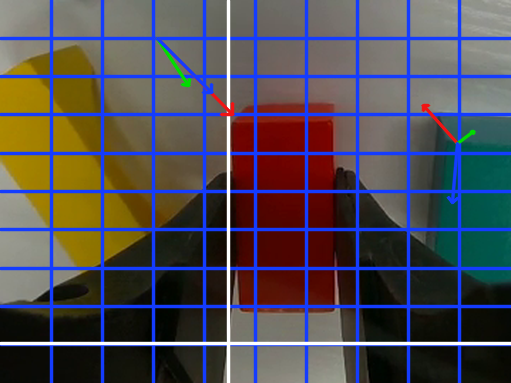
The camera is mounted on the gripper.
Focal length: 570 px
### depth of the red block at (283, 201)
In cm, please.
The depth is 13.9 cm.

